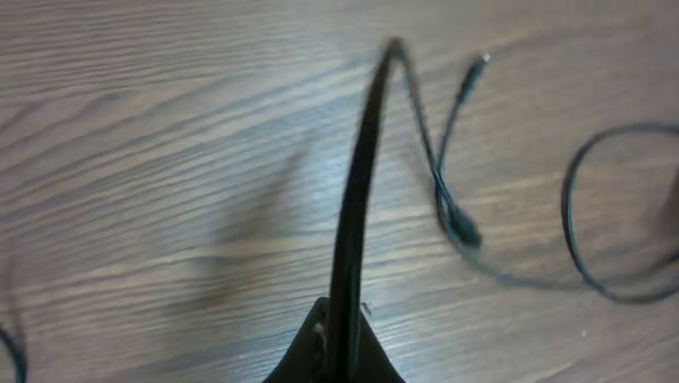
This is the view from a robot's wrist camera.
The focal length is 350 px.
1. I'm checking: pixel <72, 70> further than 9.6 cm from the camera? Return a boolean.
True
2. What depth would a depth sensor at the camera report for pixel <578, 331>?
29.7 cm.
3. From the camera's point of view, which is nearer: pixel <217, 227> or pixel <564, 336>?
Pixel <217, 227>.
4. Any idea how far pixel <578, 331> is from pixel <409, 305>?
15.6 cm.
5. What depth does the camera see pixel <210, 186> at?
25.1 cm.
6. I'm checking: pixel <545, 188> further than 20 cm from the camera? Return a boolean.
True
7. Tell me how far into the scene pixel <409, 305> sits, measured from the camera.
27.4 cm.
